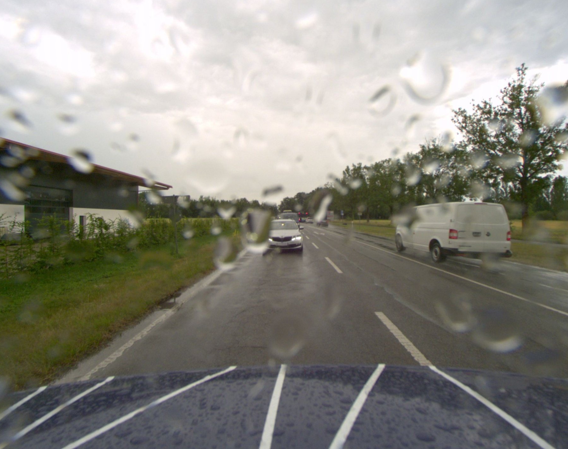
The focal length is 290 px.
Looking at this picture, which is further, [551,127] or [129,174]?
[129,174]

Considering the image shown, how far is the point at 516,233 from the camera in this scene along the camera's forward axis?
713cm

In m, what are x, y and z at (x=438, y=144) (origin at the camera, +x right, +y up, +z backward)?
(19.16, 9.85, -35.57)

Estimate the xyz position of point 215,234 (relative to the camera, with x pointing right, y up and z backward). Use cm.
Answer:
(-672, -101, -2845)

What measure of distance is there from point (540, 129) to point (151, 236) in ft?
97.6

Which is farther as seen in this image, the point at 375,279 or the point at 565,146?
the point at 565,146

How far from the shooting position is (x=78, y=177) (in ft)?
108

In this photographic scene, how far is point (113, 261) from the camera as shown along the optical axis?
11584 mm

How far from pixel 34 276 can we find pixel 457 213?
1224cm

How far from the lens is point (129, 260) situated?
12309 millimetres

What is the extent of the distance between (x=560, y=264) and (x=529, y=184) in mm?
15392

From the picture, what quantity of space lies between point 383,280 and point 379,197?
43.9 meters

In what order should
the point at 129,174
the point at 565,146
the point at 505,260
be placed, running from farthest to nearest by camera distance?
the point at 129,174 > the point at 565,146 > the point at 505,260

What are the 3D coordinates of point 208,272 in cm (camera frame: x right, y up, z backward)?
(-222, -140, -852)

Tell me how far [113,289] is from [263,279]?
13.3 ft

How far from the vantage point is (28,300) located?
708cm

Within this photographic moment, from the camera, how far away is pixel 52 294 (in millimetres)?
7582

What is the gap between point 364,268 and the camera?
8.86m

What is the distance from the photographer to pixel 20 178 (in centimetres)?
2574

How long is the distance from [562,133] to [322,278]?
73.8ft

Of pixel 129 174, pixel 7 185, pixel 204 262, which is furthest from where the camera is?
pixel 129 174

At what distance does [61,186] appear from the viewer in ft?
100.0

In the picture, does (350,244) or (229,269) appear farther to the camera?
(350,244)
